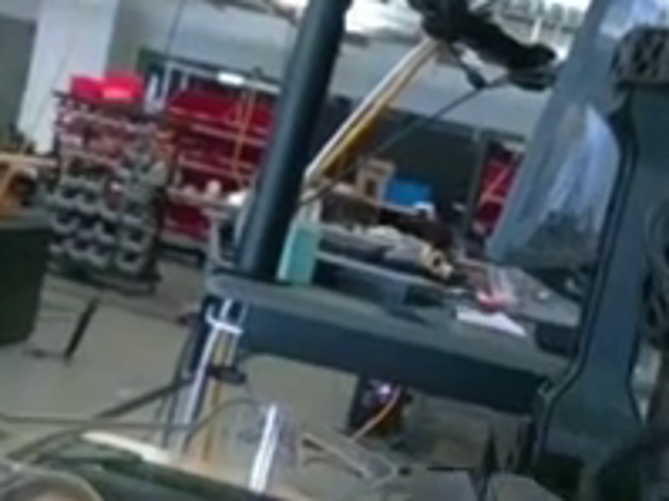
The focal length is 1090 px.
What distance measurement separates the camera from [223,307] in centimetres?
104.5

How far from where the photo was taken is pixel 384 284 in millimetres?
1133

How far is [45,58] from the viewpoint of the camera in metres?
4.61

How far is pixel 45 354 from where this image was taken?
11.089 ft

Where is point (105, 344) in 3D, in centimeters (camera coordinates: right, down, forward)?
(-75.5, 31.7, 364.1)

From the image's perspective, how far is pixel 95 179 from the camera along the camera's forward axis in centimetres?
420.5

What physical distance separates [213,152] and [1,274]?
3.179 feet

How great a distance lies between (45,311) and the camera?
3.85m

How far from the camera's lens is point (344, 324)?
100.1 cm

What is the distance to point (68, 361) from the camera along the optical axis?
3.36m

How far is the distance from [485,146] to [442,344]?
3063 millimetres

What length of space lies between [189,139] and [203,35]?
1.597 ft

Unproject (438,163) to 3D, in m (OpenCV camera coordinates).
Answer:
(0.389, -0.317, 4.047)

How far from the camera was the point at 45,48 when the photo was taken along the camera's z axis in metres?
4.61

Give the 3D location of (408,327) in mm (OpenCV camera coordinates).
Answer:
(68, 72, 992)
